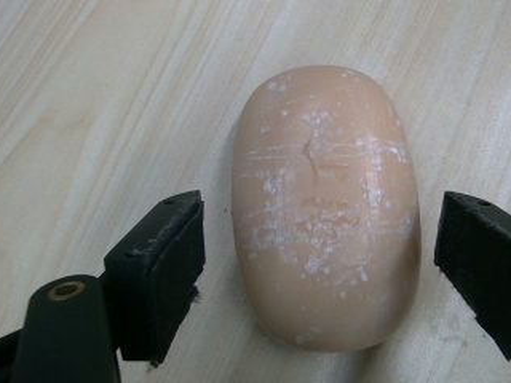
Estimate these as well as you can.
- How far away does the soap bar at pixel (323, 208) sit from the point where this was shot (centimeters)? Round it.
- Approx. 10 cm
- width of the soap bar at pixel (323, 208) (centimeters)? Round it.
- Approx. 6 cm
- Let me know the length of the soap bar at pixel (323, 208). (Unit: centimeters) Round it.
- Approx. 9 cm
